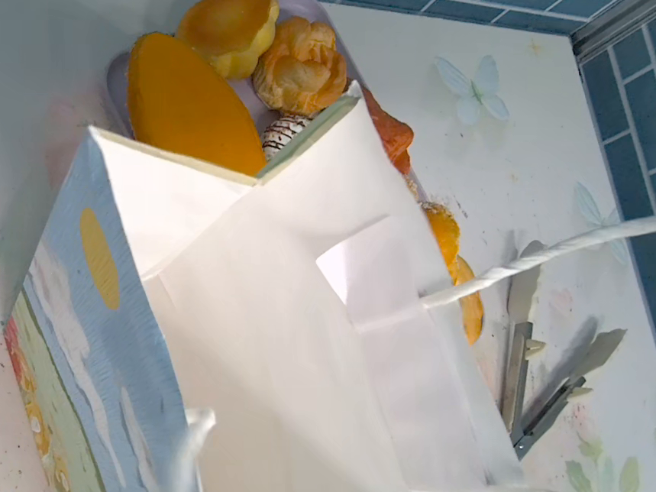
Distance of the surface at x=620, y=283 from the lens?
A. 680 cm
B. 81 cm
C. 164 cm
D. 334 cm
-> B. 81 cm
What's the distance from my viewpoint to the surface at x=21, y=202?
A. 19 cm
B. 36 cm
C. 10 cm
D. 6 cm
-> B. 36 cm
depth from camera for the surface at x=334, y=326
A. 12 cm
B. 20 cm
-> B. 20 cm
Guess how far the surface at x=320, y=97 is from the lens.
A. 52 cm
B. 86 cm
-> A. 52 cm
If you measured straight from the surface at x=334, y=326 to the surface at x=78, y=365 with a ruler, what would you get?
A. 23 cm
B. 11 cm
C. 51 cm
-> B. 11 cm
